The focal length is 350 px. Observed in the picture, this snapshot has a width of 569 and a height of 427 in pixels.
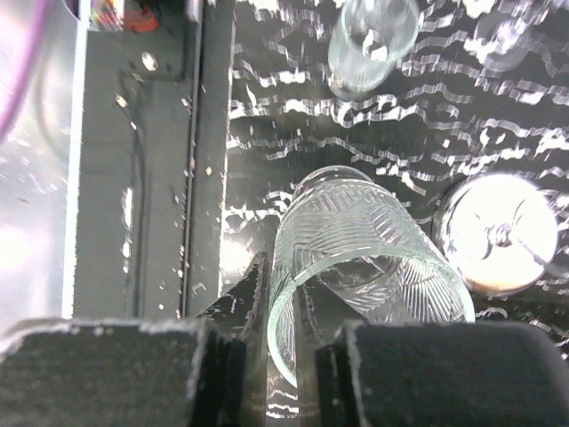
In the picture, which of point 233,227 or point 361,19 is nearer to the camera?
point 361,19

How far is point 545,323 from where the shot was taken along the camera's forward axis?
1.380ft

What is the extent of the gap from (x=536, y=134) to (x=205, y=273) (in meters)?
0.431

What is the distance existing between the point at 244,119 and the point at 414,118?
201 millimetres

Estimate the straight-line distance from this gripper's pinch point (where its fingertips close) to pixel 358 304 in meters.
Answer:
0.041

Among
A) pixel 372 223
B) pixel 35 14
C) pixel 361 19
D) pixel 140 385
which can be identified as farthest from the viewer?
pixel 35 14

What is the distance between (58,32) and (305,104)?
28.9cm

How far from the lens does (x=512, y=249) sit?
1.314ft

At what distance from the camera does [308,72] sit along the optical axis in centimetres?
40.4

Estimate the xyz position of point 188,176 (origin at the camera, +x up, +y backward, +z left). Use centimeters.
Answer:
(4.6, -39.7, 11.4)

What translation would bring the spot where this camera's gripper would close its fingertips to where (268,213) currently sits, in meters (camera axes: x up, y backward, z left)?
(0.023, -0.252, 0.021)

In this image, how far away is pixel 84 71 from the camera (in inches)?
15.14

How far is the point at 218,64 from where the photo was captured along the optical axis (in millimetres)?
404

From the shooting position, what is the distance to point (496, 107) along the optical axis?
1.368 feet

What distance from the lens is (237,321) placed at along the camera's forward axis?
7.8 centimetres

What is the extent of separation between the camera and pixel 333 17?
0.406m

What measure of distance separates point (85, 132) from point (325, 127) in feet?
0.887

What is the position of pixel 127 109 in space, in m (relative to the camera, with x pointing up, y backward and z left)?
(0.121, -0.388, 0.180)

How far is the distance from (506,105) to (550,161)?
0.289 ft

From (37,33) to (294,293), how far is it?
0.459m

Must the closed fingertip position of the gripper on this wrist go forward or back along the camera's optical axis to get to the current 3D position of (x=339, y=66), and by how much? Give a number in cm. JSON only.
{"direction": "forward", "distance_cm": 18.8}

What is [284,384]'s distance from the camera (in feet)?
1.317

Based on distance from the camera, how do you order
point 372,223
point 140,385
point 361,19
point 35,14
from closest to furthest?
point 140,385 < point 372,223 < point 361,19 < point 35,14

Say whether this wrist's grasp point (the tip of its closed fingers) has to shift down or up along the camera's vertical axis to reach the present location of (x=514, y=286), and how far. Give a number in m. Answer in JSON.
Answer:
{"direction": "down", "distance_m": 0.061}

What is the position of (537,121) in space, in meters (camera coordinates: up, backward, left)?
(0.117, -0.420, -0.304)

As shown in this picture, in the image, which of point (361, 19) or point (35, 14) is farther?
point (35, 14)

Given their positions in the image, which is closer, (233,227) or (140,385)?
(140,385)
